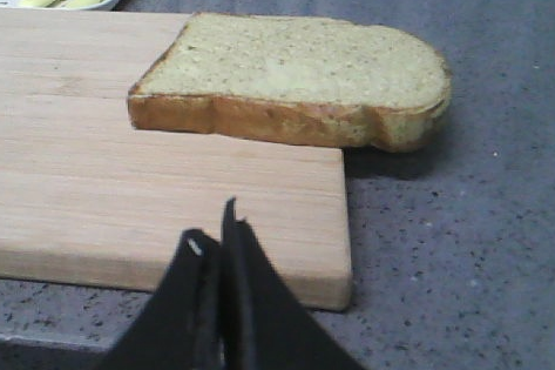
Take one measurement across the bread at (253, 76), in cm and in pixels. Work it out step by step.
Physical size ≈ 13.9 cm
Edge pixels: (147, 69), (449, 91)
Size in the image = √((449 − 147)² + (91 − 69)²) = 303 px
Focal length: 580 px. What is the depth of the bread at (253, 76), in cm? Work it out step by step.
Depth = focal length × physical size ÷ size in the image = 580 × 13.9 ÷ 303 = 26.6 cm
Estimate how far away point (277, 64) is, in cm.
29.0
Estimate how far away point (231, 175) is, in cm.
23.5
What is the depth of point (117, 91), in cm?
30.4
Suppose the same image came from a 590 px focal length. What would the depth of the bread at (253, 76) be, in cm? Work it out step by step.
Depth = focal length × physical size ÷ size in the image = 590 × 13.9 ÷ 303 = 27.1 cm
